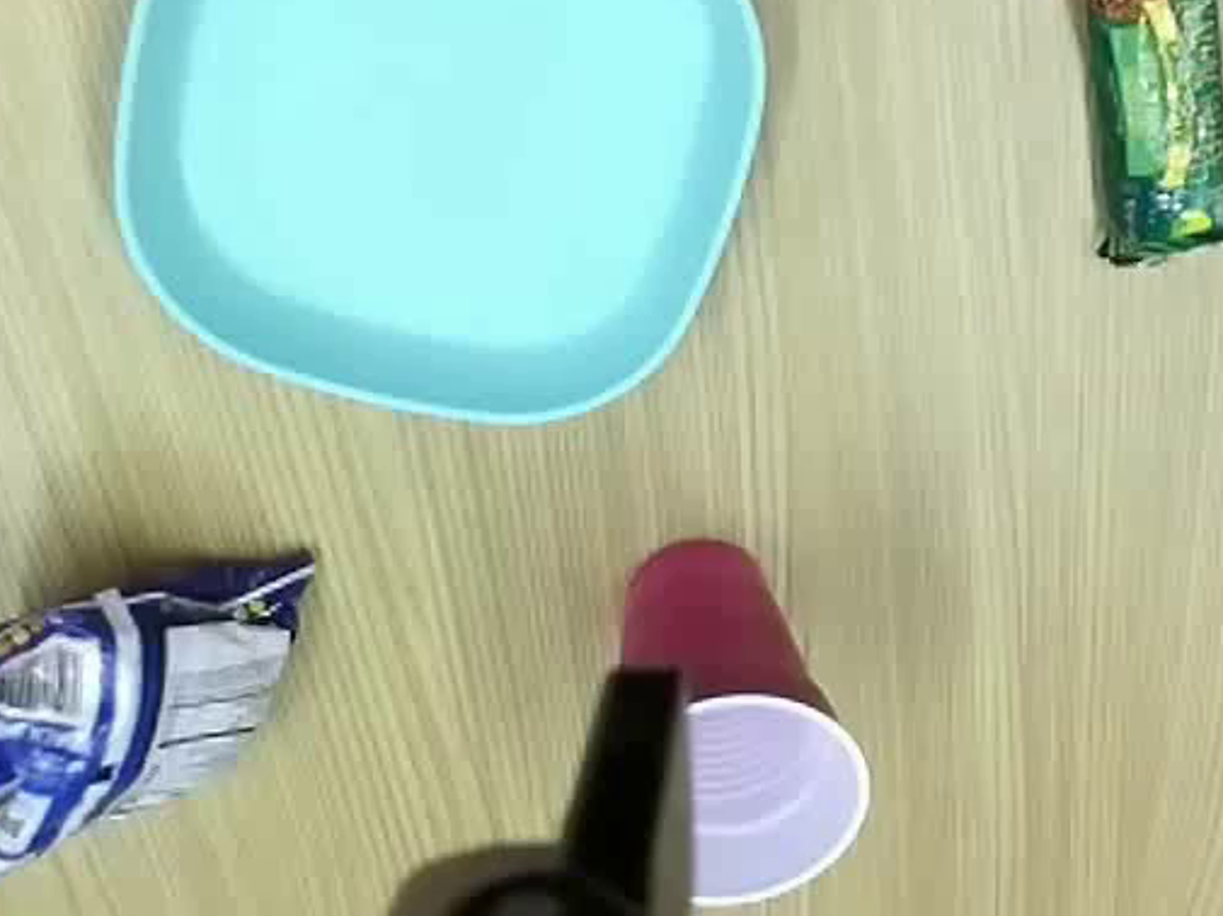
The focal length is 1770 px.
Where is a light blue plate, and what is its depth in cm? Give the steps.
Location: (446, 47)
Endpoints: (130, 36), (735, 201)
Span in the image = sqrt((735 - 130)^2 + (201 - 36)^2) = 627 px
Real span: about 18.7 cm
Depth = focal length * real span / span in the image = 1770 * 18.7 / 627 = 52.8 cm
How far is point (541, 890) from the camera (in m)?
0.114
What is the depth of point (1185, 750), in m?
0.776
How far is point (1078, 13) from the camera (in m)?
0.586
